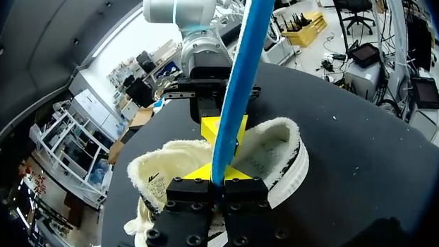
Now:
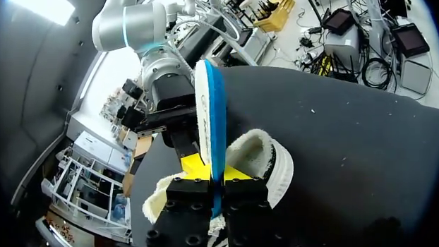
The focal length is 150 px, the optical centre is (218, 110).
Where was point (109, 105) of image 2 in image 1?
[118, 71]
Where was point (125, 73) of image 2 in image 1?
[143, 45]
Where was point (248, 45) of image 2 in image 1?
[272, 51]
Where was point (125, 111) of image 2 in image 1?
[133, 81]
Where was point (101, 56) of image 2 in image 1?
[125, 21]
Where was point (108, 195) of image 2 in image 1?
[92, 157]
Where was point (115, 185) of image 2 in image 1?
[101, 150]
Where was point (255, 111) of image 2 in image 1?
[277, 106]
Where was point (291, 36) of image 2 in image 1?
[315, 55]
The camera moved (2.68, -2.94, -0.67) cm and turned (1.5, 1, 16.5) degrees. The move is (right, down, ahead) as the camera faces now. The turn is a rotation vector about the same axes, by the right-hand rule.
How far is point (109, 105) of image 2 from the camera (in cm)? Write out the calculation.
Match in image 1: (118, 71)
Lens distortion: too large to triangulate
Estimated depth ~ 379.4 cm
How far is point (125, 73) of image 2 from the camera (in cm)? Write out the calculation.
Match in image 1: (143, 45)
Lens distortion: too large to triangulate
Estimated depth ~ 380.0 cm
